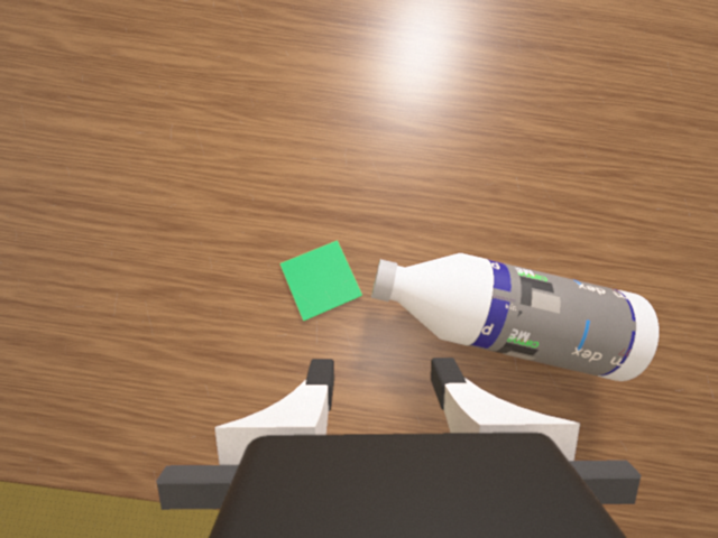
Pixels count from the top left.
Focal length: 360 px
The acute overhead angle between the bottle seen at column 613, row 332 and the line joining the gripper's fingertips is 13°.
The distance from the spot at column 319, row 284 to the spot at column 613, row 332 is 21.3 centimetres.
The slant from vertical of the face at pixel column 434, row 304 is 47°.
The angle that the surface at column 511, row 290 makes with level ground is 8°.
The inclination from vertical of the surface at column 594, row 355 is 44°.
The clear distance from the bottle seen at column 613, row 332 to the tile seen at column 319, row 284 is 1.7 centimetres.
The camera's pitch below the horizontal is 74°.
